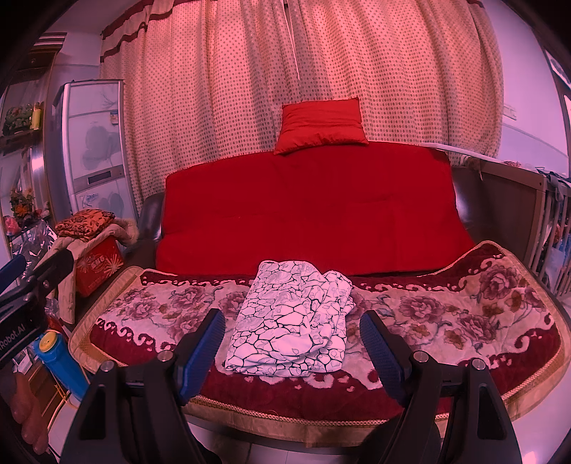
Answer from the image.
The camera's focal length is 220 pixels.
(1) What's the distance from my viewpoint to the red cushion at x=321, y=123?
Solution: About 35.0 inches from the camera.
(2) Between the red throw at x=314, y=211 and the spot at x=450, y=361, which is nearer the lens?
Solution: The spot at x=450, y=361, it seems.
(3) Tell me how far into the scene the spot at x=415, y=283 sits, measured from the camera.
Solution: The camera is 25.2 inches from the spot at x=415, y=283.
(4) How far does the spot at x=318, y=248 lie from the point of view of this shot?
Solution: Around 31.4 inches.
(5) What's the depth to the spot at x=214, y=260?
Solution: 34.6 inches.
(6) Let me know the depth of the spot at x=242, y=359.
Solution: Looks like 15.1 inches.
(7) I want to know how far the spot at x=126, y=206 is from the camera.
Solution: It's about 47.4 inches away.
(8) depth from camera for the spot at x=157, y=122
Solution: The spot at x=157, y=122 sits about 41.3 inches away.
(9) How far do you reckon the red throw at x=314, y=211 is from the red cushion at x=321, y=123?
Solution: Just about 17.5 inches.
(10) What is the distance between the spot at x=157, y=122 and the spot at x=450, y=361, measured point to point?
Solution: Roughly 69.4 inches in a straight line.
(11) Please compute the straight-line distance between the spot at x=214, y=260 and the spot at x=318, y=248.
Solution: I'd say 16.8 inches.
